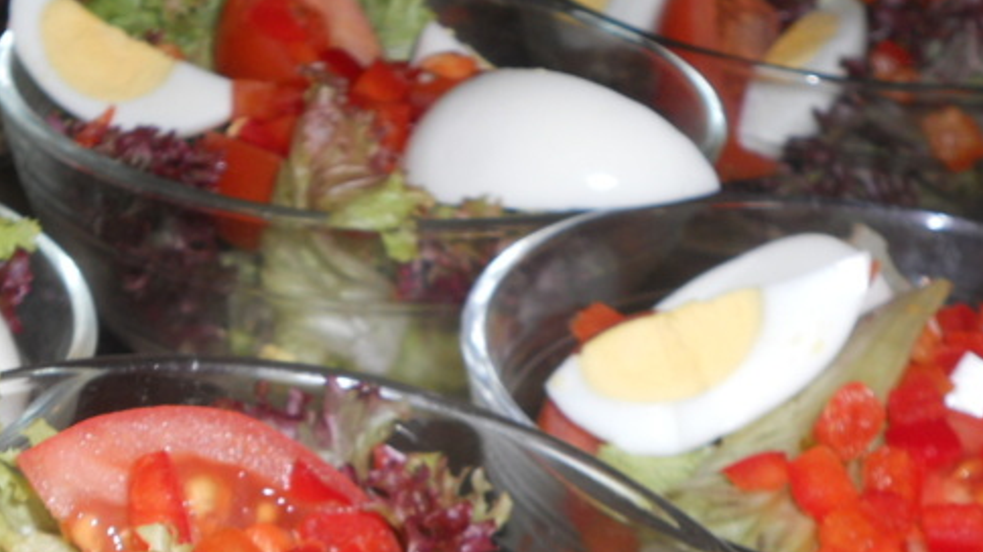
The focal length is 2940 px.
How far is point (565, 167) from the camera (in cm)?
57.9
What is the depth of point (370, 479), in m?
0.459
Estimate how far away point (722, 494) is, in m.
0.518
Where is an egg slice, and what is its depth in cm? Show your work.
Position in the image: (717, 346)
Edges: (571, 419), (872, 264)
Span in the image = sqrt((872 - 571)^2 + (419 - 264)^2) = 339 px
True span: about 6.1 cm
Distance = focal length * true span / span in the image = 2940 * 6.1 / 339 = 52.9 cm
